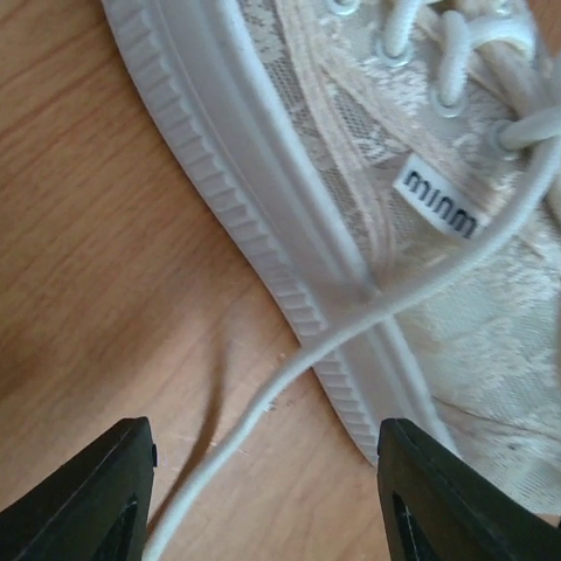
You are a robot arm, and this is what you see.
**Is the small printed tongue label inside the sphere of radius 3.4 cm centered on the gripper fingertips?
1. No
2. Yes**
1.

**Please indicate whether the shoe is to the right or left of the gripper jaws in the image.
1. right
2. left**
1.

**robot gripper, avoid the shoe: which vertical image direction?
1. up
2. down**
2.

